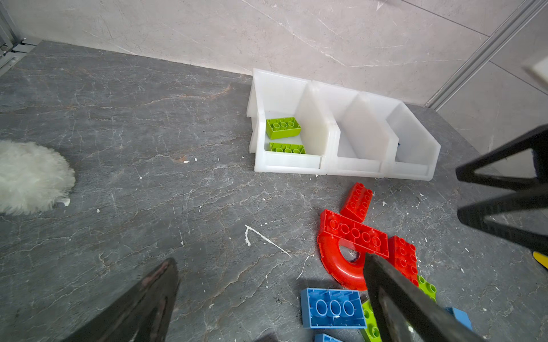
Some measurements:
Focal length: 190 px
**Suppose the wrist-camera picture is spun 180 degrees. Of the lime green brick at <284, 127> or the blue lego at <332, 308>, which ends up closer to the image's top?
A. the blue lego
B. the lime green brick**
A

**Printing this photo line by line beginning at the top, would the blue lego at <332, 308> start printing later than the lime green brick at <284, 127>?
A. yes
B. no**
A

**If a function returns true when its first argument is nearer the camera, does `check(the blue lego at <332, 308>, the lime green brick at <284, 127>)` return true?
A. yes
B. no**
A

